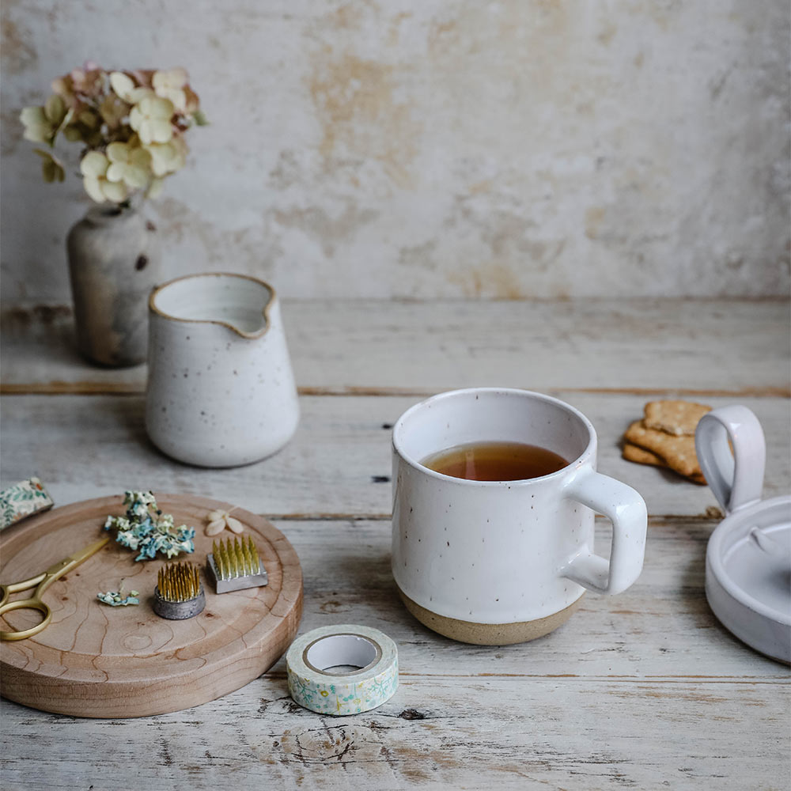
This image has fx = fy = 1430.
* **the green patterned tape roll at (335, 681) camera depth:** 24.8 in
* **the white ceramic mug at (506, 523) camera depth:** 24.9 in
* **the spot at (312, 570) camera depth:** 28.7 in
* **the biscuit at (667, 448) camera depth:** 32.6 in
* **the spot at (471, 418) camera depth:** 27.9 in
* **the spot at (113, 320) camera depth:** 37.3 in
